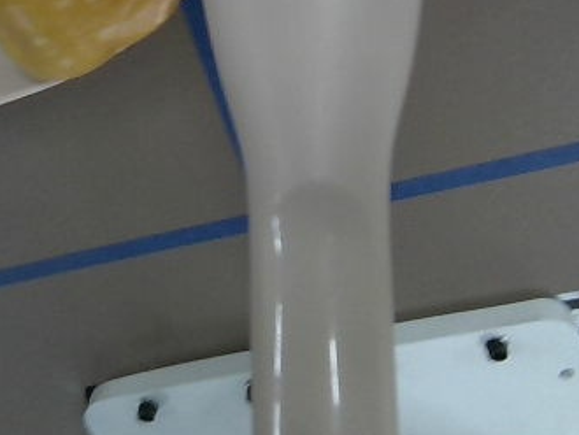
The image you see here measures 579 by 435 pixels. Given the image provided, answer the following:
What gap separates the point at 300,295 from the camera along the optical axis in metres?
0.126

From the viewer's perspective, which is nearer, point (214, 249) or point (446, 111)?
point (446, 111)

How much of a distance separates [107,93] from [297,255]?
0.743ft

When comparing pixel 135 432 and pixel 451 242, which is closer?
pixel 451 242

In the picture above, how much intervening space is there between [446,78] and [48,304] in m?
0.224

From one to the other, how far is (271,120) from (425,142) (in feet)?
0.745

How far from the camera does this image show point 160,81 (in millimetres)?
327

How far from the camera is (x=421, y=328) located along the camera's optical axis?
40.3cm

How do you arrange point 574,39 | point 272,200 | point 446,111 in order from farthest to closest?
point 446,111, point 574,39, point 272,200

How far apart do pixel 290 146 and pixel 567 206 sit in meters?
0.267

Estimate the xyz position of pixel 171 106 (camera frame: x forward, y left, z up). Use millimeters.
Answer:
(334, 49, 46)

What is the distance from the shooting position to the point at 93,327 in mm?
414

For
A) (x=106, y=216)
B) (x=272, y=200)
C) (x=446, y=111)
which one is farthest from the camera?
(x=106, y=216)

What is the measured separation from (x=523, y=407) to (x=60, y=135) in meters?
0.265

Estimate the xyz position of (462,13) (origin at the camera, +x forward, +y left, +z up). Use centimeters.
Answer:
(30.7, -6.6, 7.8)

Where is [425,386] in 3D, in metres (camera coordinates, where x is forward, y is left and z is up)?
(0.416, -0.068, -0.084)

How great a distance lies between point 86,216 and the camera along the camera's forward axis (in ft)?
1.217

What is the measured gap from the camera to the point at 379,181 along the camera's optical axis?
0.427ft

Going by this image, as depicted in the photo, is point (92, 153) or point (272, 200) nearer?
point (272, 200)

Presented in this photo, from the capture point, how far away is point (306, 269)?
0.125m

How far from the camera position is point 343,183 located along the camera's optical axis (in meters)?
0.126

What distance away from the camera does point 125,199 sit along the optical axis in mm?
364

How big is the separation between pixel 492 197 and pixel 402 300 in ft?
0.233
